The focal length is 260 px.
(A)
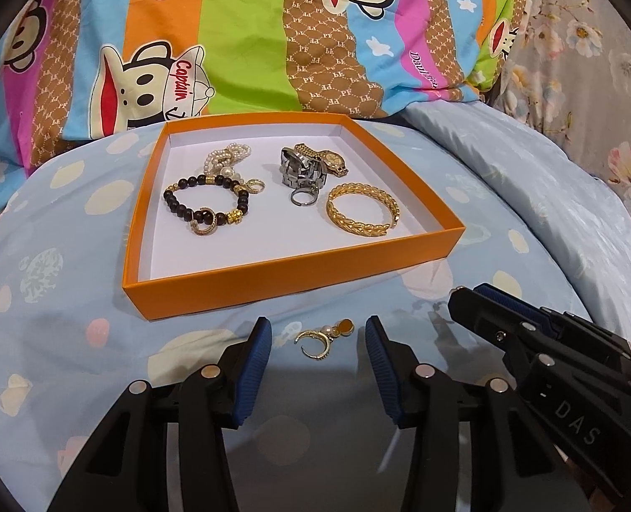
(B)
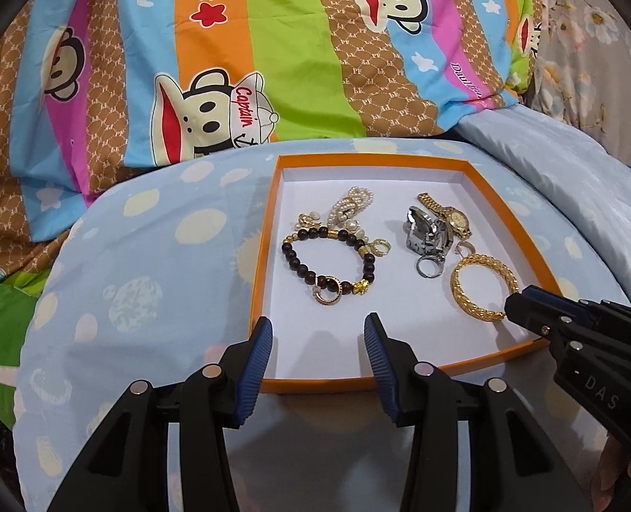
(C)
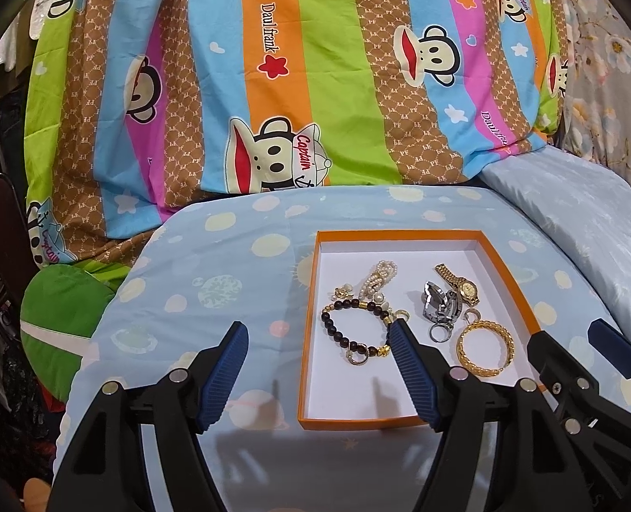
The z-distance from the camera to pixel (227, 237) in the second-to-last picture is 20.6 centimeters.
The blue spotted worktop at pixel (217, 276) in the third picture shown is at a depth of 28.9 centimeters.
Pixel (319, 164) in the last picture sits 49.5 centimeters from the camera.
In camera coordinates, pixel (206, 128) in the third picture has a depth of 47.4 centimeters.
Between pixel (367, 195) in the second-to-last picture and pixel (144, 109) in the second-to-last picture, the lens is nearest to pixel (367, 195) in the second-to-last picture.
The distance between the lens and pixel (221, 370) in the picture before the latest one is 7.6 centimeters.
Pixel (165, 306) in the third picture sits 25.5 centimeters from the camera.
